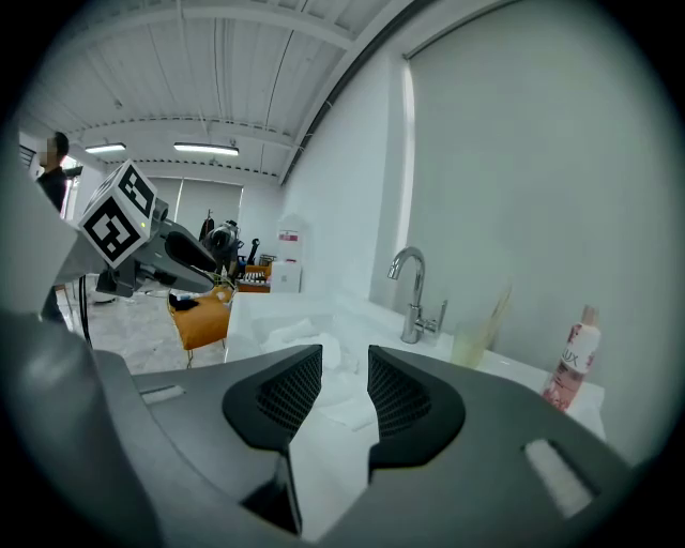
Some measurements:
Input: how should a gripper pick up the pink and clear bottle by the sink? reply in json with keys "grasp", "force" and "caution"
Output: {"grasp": "around the middle of the body, from the side", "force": "gentle but firm", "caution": "keep it upright and don't squeeze hard, it could slip or leak"}
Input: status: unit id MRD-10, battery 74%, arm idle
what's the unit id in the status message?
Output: MRD-10
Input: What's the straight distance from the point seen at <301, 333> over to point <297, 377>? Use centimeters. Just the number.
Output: 44.5
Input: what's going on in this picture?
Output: a fisheye view past a gripper's two black fingers shows a white sink with a tap and a bottle beside it, with another gripper carrying black and white markers, an orange-brown chair and a person off to the left.
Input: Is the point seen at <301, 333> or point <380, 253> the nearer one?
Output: point seen at <301, 333>
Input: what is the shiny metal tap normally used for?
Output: running water into the sink
